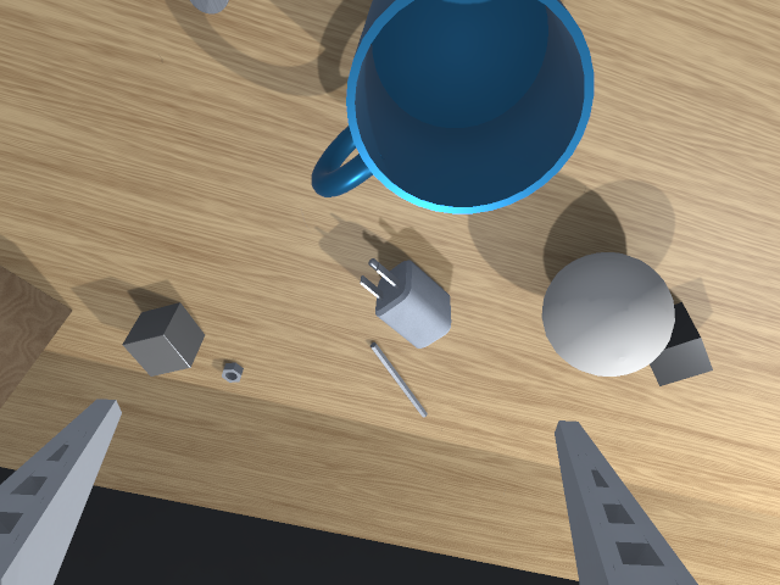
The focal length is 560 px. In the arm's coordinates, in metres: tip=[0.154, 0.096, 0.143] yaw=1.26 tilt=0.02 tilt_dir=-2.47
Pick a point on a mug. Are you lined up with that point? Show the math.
Mug: at (462, 102)
Spot straight below the gripper: (375, 168)
Offset right in the image: about 0.037 m
Offset up in the image: about 0.003 m
Image right, in the arm's axes = (cos(yaw), sin(yaw)) = (cos(1.26), sin(1.26)) = (0.306, 0.952)
Image up, in the arm's axes = (-sin(yaw), cos(yaw)) = (-0.952, 0.306)
Move = offset right * image right + offset up * image up = 0.037 * (0.306, 0.952) + 0.003 * (-0.952, 0.306) = (0.008, 0.036) m
Goal = tip + move = (0.154, 0.096) + (0.008, 0.036) = (0.162, 0.132) m
Length of the move = sqrt(0.008^2 + 0.036^2) = 0.037 m
Lined up (within 0.02 m)? 0.037 >= 0.02, so no
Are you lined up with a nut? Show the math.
Nut: at (232, 372)
Spot straight below the gripper: (375, 168)
Offset right in the image: about -0.105 m
Offset up in the image: about -0.201 m
Image right, in the arm's axes = (cos(yaw), sin(yaw)) = (cos(1.26), sin(1.26)) = (0.306, 0.952)
Image up, in the arm's axes = (-sin(yaw), cos(yaw)) = (-0.952, 0.306)
Move = offset right * image right + offset up * image up = -0.105 * (0.306, 0.952) + (-0.201) * (-0.952, 0.306) = (0.159, -0.161) m
Goal = tip + move = (0.154, 0.096) + (0.159, -0.161) = (0.313, -0.065) m
Length of the move = sqrt(0.159^2 + (-0.161)^2) = 0.226 m
Lined up (within 0.02 m)? 0.226 >= 0.02, so no
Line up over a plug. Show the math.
Plug: at (411, 302)
Spot straight below the gripper: (375, 168)
Offset right in the image: about 0.018 m
Offset up in the image: about -0.096 m
Image right, in the arm's axes = (cos(yaw), sin(yaw)) = (cos(1.26), sin(1.26)) = (0.306, 0.952)
Image up, in the arm's axes = (-sin(yaw), cos(yaw)) = (-0.952, 0.306)
Move = offset right * image right + offset up * image up = 0.018 * (0.306, 0.952) + (-0.096) * (-0.952, 0.306) = (0.097, -0.012) m
Goal = tip + move = (0.154, 0.096) + (0.097, -0.012) = (0.251, 0.084) m
Length of the move = sqrt(0.097^2 + (-0.012)^2) = 0.098 m
Lined up to begin with (within 0.02 m)? 0.098 >= 0.02, so no
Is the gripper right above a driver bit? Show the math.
Driver bit: at (397, 379)
Spot straight below the gripper: (375, 168)
Offset right in the image: about 0.014 m
Offset up in the image: about -0.193 m
Image right, in the arm's axes = (cos(yaw), sin(yaw)) = (cos(1.26), sin(1.26)) = (0.306, 0.952)
Image up, in the arm's axes = (-sin(yaw), cos(yaw)) = (-0.952, 0.306)
Move = offset right * image right + offset up * image up = 0.014 * (0.306, 0.952) + (-0.193) * (-0.952, 0.306) = (0.188, -0.046) m
Goal = tip + move = (0.154, 0.096) + (0.188, -0.046) = (0.342, 0.050) m
Length of the move = sqrt(0.188^2 + (-0.046)^2) = 0.194 m
Lined up (within 0.02 m)? 0.194 >= 0.02, so no
